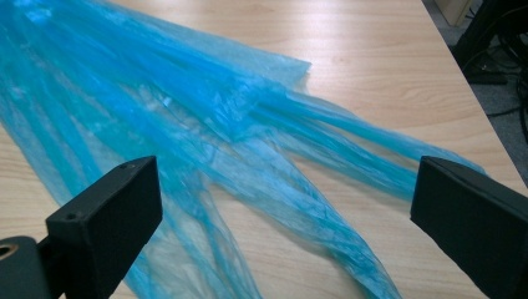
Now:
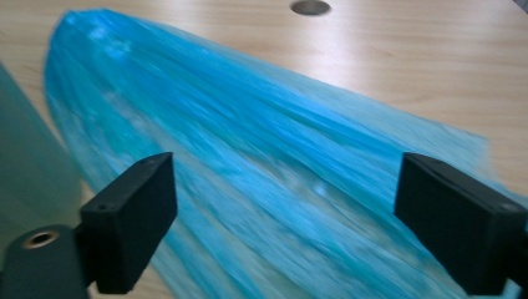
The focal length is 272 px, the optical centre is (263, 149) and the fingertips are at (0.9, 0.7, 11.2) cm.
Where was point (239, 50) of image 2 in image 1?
[145, 12]
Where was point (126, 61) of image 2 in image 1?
[43, 22]
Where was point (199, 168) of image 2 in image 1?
[78, 92]
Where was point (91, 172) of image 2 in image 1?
out of view
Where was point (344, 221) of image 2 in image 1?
[175, 121]
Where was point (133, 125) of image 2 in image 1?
[36, 66]
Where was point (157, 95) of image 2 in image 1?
[61, 45]
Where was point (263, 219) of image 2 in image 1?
[115, 122]
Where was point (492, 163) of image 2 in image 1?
[310, 81]
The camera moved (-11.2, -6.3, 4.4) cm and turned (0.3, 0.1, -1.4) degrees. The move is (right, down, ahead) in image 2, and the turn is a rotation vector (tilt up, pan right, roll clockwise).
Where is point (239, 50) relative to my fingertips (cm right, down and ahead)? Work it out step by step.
In image 1: (145, 12)
Lens distortion: small
Without the rotation = (145, 12) rotated by (-0.3, -0.1, 1.4) degrees = (148, 11)
Disparity in x = 148 - 239 = -91 px
Pixels from centre = 148 - 263 = -115 px
Depth = (focal length × move right - pixels from centre × move ahead) / disparity = (272 × (-11.2) - (-115) × 4.4) / (-91) = (-3046.4 - (-506)) / (-91) = -2540.4 / (-91) = 27.9 cm
Right of the camera = (x - centre x) × depth / focal length = (239 - 263) × 27.9 / 272 = -2.5 cm
Down from the camera = (y - centre y) × depth / focal length = (50 - 149) × 27.9 / 272 = -10.2 cm
From the fingertips = (right, down, depth) - fingertips = (-2.5, -10.2, 27.9) - (0.9, 0.7, 11.2) = (-3.4, -10.9, 16.7) cm
Would the fingertips close on that exact spot? no
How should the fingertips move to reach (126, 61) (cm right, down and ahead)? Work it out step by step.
In image 1: (43, 22)
Lens distortion: small
Without the rotation = (43, 22) rotated by (-0.3, -0.1, 1.4) degrees = (46, 18)
Disparity in x = 46 - 126 = -80 px
Pixels from centre = 46 - 263 = -217 px
Depth = (focal length × move right - pixels from centre × move ahead) / disparity = (272 × (-11.2) - (-217) × 4.4) / (-80) = (-3046.4 - (-954.8)) / (-80) = -2091.6 / (-80) = 26.1 cm
Right of the camera = (x - centre x) × depth / focal length = (126 - 263) × 26.1 / 272 = -13.1 cm
Down from the camera = (y - centre y) × depth / focal length = (61 - 149) × 26.1 / 272 = -8.4 cm
From the fingertips = (right, down, depth) - fingertips = (-13.1, -8.4, 26.1) - (0.9, 0.7, 11.2) = (-14.0, -9.1, 14.9) cm
Would the fingertips close on that exact spot? no
